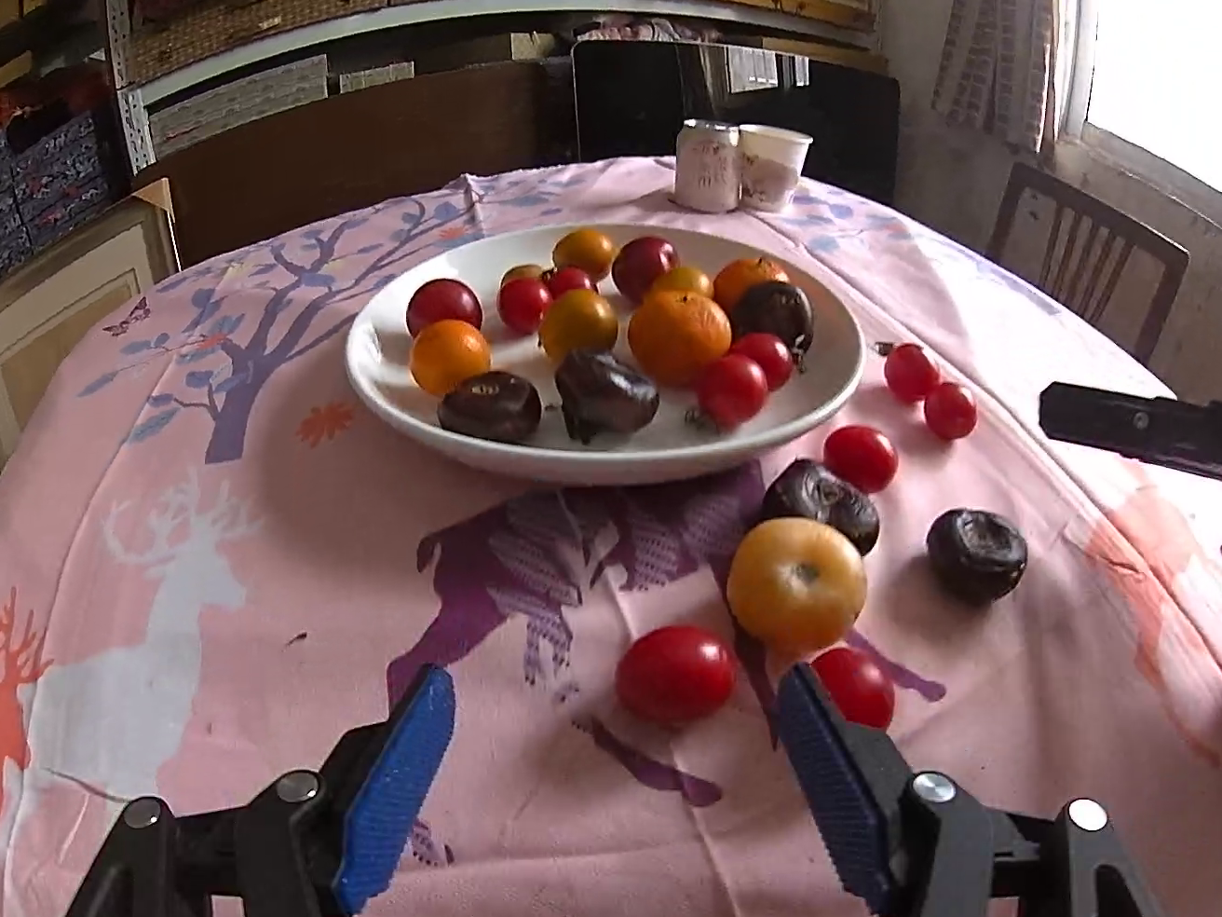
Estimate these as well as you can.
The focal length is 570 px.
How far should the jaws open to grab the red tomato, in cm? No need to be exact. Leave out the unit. 3
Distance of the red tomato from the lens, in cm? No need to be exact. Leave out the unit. 15
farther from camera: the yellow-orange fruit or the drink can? drink can
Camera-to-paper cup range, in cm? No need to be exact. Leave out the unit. 46
